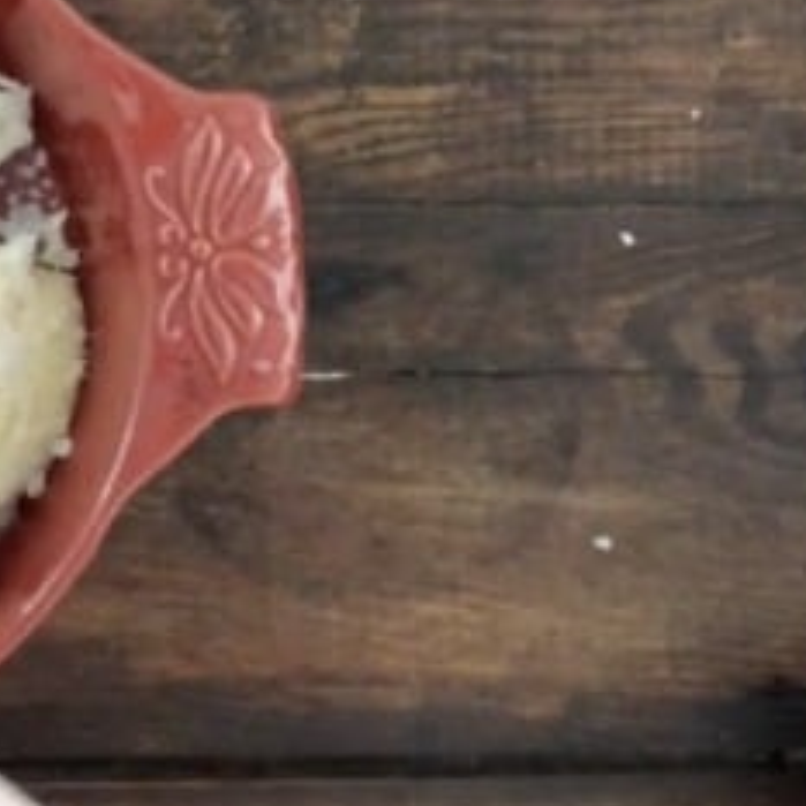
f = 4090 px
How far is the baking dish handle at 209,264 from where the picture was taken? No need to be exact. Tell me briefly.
The estimated depth of the baking dish handle at 209,264 from the camera is 103 cm.
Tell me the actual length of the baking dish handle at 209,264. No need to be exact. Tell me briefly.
A ruler laid along the baking dish handle at 209,264 would read about 8 cm.
